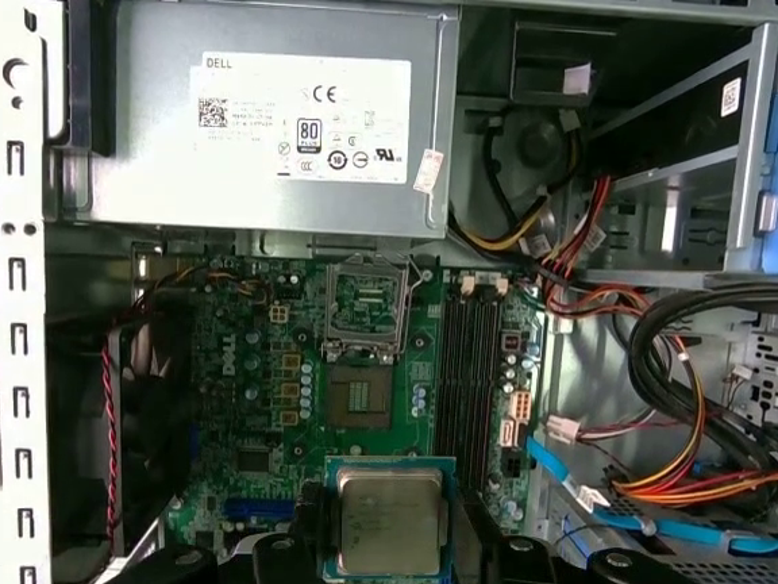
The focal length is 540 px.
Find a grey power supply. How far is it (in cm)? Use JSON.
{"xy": [277, 114], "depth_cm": 19.0}
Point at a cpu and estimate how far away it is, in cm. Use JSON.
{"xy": [391, 519], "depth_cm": 15.6}
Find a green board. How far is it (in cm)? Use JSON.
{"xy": [242, 392], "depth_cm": 34.6}
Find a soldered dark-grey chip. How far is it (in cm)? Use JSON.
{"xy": [253, 461], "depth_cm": 35.1}
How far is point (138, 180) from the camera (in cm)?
19.1
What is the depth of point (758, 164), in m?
0.20
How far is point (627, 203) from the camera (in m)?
0.34
